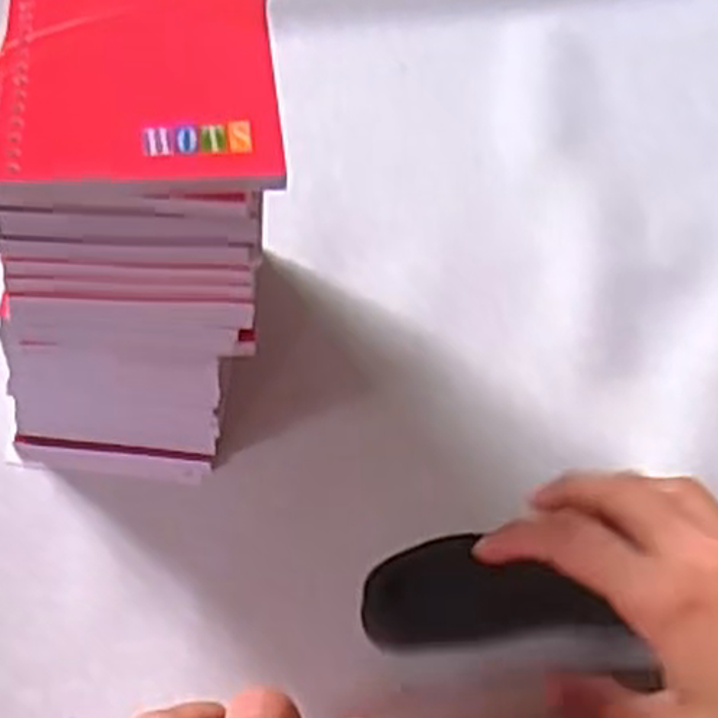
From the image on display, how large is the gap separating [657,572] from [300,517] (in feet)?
0.44

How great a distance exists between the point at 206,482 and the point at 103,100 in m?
0.17

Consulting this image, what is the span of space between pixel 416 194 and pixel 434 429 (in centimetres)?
14.1

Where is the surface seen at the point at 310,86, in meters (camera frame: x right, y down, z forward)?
(-0.027, -0.143, 0.610)

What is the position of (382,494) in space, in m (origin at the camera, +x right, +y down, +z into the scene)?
(0.009, 0.053, 0.450)

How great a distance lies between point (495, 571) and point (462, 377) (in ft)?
0.34

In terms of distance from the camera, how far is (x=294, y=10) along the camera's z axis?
0.65 meters

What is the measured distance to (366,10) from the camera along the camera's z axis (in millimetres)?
653

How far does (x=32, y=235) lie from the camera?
0.34 meters

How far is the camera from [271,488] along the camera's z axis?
0.45 metres

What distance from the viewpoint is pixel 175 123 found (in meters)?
0.32

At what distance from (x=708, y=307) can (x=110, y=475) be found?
0.907 ft

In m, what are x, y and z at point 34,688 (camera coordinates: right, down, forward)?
(-0.113, 0.115, 0.382)

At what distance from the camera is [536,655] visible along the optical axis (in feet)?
1.32

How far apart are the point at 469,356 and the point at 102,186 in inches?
8.90

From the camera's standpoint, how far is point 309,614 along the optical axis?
412 millimetres

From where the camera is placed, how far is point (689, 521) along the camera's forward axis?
387 millimetres

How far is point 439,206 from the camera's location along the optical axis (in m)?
0.56
